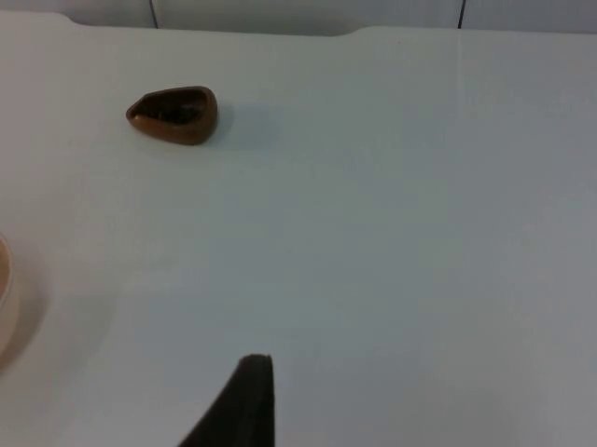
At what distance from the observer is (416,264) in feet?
1.573

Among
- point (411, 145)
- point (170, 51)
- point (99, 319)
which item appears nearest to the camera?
point (99, 319)

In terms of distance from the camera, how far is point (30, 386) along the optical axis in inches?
16.57

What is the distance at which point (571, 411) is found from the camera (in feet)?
1.289

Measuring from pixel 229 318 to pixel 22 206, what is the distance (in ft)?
0.795

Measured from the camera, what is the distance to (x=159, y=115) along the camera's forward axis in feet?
1.950

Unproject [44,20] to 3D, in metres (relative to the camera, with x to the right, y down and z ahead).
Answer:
(-0.337, -0.294, 0.765)

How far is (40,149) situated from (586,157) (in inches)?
21.50

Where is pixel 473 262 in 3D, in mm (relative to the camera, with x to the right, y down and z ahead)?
(148, 19, 479)

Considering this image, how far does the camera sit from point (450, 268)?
475 mm

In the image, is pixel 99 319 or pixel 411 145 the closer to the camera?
pixel 99 319

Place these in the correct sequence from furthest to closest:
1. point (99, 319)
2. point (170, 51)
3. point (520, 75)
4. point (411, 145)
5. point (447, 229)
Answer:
point (170, 51), point (520, 75), point (411, 145), point (447, 229), point (99, 319)

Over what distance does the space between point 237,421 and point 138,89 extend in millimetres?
626

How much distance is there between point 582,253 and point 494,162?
12.5 centimetres

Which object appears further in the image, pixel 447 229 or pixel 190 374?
pixel 447 229

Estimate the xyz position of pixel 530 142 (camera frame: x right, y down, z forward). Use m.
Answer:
(0.233, -0.098, 0.573)

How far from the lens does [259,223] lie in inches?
20.33

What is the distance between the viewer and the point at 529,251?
48.4 centimetres

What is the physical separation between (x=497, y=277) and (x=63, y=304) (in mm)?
354

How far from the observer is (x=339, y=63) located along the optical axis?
67.7 centimetres

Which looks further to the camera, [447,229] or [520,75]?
[520,75]

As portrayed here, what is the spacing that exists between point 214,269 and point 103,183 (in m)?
0.160

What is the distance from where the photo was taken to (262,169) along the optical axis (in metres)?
0.564
